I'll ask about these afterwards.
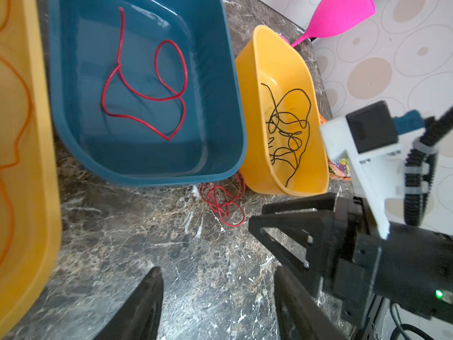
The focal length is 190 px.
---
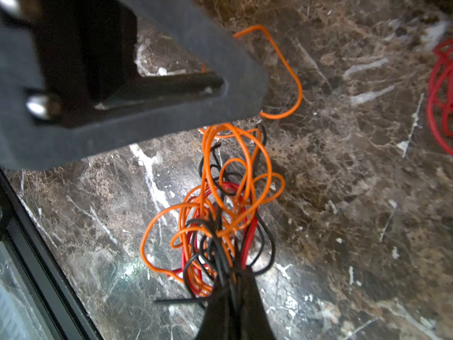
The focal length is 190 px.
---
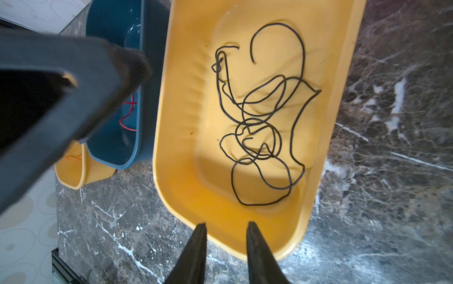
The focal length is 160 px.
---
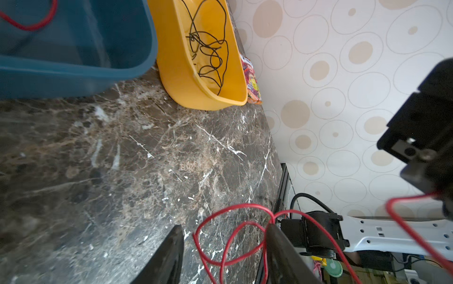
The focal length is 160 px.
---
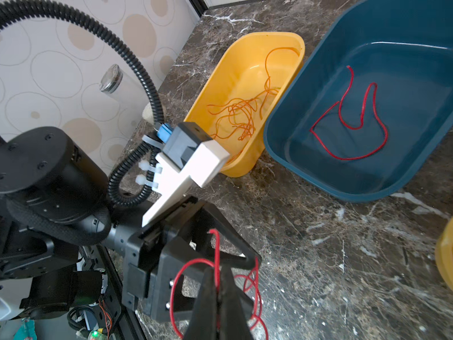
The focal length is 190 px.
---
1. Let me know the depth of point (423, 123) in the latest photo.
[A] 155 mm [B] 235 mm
B
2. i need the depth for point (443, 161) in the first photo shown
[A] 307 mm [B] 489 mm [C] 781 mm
B
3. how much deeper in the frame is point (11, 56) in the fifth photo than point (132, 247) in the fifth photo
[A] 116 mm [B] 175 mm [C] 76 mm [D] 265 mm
D
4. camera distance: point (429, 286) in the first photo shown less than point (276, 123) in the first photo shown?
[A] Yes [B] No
A
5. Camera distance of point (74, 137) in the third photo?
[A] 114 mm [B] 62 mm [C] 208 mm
B
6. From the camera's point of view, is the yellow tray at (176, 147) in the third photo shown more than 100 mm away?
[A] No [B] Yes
B
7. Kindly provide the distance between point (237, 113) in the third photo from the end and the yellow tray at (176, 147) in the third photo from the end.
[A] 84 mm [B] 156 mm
A
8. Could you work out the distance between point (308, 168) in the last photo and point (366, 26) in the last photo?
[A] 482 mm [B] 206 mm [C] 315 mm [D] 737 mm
B
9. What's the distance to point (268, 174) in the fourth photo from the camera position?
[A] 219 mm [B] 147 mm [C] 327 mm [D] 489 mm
D
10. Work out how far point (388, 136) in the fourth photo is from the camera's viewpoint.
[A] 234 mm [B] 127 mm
B
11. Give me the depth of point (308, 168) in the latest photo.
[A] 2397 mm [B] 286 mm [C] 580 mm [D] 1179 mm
B
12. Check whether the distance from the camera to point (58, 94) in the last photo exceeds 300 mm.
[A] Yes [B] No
A
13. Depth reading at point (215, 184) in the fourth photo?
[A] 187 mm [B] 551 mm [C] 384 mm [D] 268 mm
D
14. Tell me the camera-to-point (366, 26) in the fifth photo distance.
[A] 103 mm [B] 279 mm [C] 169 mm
B
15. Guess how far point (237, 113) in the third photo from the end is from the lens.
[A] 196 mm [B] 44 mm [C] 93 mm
A
